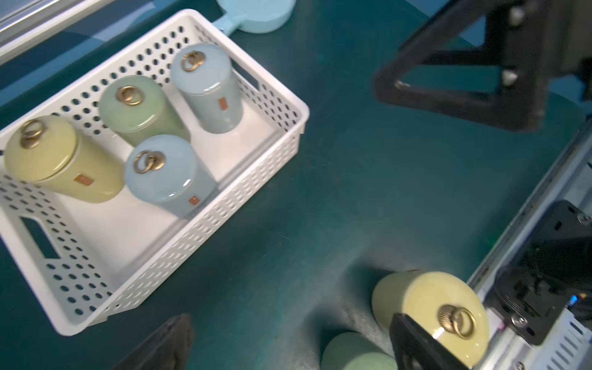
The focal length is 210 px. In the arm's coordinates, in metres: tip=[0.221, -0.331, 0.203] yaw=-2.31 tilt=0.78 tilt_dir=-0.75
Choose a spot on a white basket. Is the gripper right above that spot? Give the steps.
White basket: at (122, 244)
Where the gripper would land: (291, 287)
Error right in the image: about -0.235 m
Error up in the image: about 0.055 m
Image right, in the arm's axes = (cos(yaw), sin(yaw)) = (cos(-2.31), sin(-2.31)) = (-0.674, -0.739)
Image up, in the arm's axes = (-sin(yaw), cos(yaw)) = (0.739, -0.674)
Move = error right * image right + error up * image up = -0.235 * (-0.674, -0.739) + 0.055 * (0.739, -0.674) = (0.199, 0.137) m
Target = tip + move = (0.221, -0.331) + (0.199, 0.137) = (0.420, -0.194) m
Length of the move = sqrt(0.199^2 + 0.137^2) = 0.242 m
Lined up (within 0.02 m)? 0.242 >= 0.02, so no
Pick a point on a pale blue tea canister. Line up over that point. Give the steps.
Pale blue tea canister: at (169, 180)
Where the gripper would land: (291, 287)
Error right in the image: about -0.128 m
Error up in the image: about 0.105 m
Image right, in the arm's axes = (cos(yaw), sin(yaw)) = (cos(-2.31), sin(-2.31)) = (-0.674, -0.739)
Image up, in the arm's axes = (-sin(yaw), cos(yaw)) = (0.739, -0.674)
Move = error right * image right + error up * image up = -0.128 * (-0.674, -0.739) + 0.105 * (0.739, -0.674) = (0.164, 0.024) m
Target = tip + move = (0.221, -0.331) + (0.164, 0.024) = (0.385, -0.307) m
Length of the move = sqrt(0.164^2 + 0.024^2) = 0.166 m
Lined up before moving (within 0.02 m)? 0.166 >= 0.02, so no
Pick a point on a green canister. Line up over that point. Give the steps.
Green canister: at (136, 111)
Where the gripper would land: (291, 287)
Error right in the image: about -0.181 m
Error up in the image: about 0.188 m
Image right, in the arm's axes = (cos(yaw), sin(yaw)) = (cos(-2.31), sin(-2.31)) = (-0.674, -0.739)
Image up, in the arm's axes = (-sin(yaw), cos(yaw)) = (0.739, -0.674)
Move = error right * image right + error up * image up = -0.181 * (-0.674, -0.739) + 0.188 * (0.739, -0.674) = (0.261, 0.007) m
Target = tip + move = (0.221, -0.331) + (0.261, 0.007) = (0.482, -0.324) m
Length of the move = sqrt(0.261^2 + 0.007^2) = 0.261 m
Lined up before moving (within 0.02 m)? 0.261 >= 0.02, so no
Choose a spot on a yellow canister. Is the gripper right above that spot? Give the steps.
Yellow canister: at (52, 157)
Where the gripper would land: (291, 287)
Error right in the image: about -0.260 m
Error up in the image: about 0.132 m
Image right, in the arm's axes = (cos(yaw), sin(yaw)) = (cos(-2.31), sin(-2.31)) = (-0.674, -0.739)
Image up, in the arm's axes = (-sin(yaw), cos(yaw)) = (0.739, -0.674)
Move = error right * image right + error up * image up = -0.260 * (-0.674, -0.739) + 0.132 * (0.739, -0.674) = (0.273, 0.103) m
Target = tip + move = (0.221, -0.331) + (0.273, 0.103) = (0.494, -0.228) m
Length of the move = sqrt(0.273^2 + 0.103^2) = 0.292 m
Lined up (within 0.02 m)? 0.292 >= 0.02, so no
